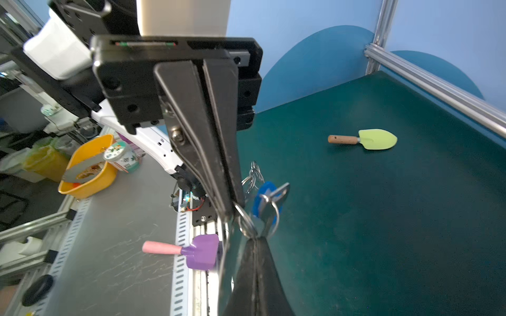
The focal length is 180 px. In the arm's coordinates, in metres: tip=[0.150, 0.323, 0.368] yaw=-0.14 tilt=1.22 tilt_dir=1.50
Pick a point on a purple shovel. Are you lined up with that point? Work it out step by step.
Purple shovel: pixel (201, 251)
Going straight down, the gripper lands at: (288, 300)
Offset right in the picture ~ -0.194 m
Offset up in the picture ~ 0.085 m
Picture right, in the arm's axes = (cos(yaw), sin(yaw)) = (cos(-0.14), sin(-0.14)) = (0.990, -0.140)
Picture up, in the arm's axes = (-sin(yaw), cos(yaw)) = (0.140, 0.990)
Move = offset right * picture right + offset up * picture up = -0.194 * (0.990, -0.140) + 0.085 * (0.140, 0.990) = (-0.180, 0.111) m
New position = tip + move = (0.150, 0.323) + (-0.180, 0.111) = (-0.030, 0.434) m
Distance to move = sqrt((-0.180)**2 + 0.111**2) = 0.211 m
Lined up (within 0.02 m)? 0.211 >= 0.02, so no
